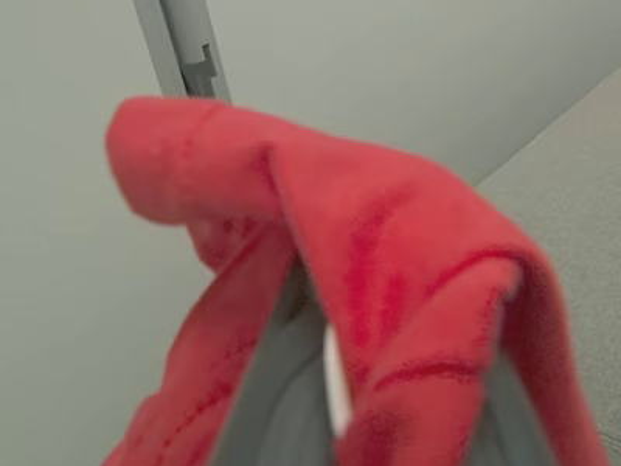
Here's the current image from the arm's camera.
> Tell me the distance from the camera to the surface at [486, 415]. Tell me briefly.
The surface at [486, 415] sits 2.8 inches from the camera.
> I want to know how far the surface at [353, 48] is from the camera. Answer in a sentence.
The range from the camera to the surface at [353, 48] is 35.6 inches.
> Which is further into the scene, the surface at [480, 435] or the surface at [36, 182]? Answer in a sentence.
Comparing how far the surface at [480, 435] and the surface at [36, 182] are from the camera, the farther is the surface at [36, 182].
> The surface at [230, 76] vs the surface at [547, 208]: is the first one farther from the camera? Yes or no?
yes
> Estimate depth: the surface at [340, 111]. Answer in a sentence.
In camera coordinates, the surface at [340, 111] has a depth of 35.9 inches.
